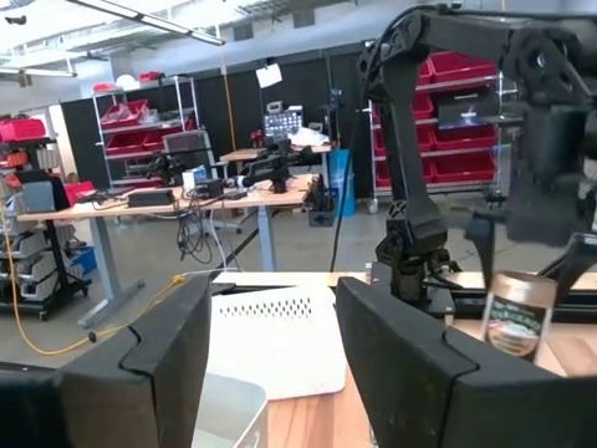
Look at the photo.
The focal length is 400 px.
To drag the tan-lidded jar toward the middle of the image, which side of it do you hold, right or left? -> left
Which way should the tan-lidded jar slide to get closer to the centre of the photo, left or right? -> left
